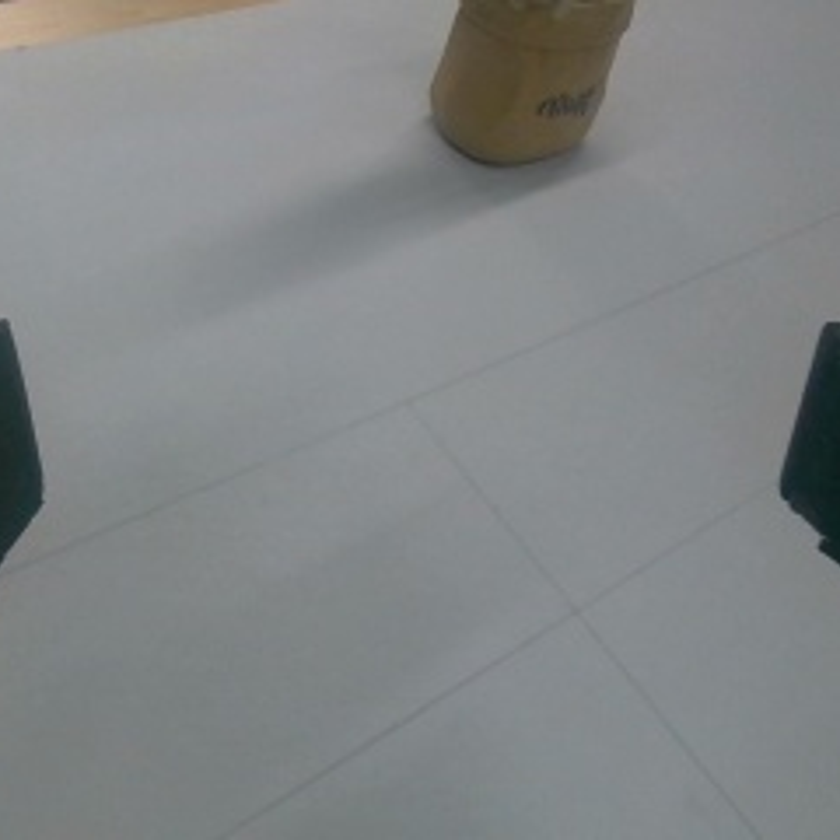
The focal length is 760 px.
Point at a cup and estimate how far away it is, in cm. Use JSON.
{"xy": [530, 78], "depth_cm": 33.8}
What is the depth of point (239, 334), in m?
0.289
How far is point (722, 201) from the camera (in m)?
0.378
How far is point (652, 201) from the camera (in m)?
0.372
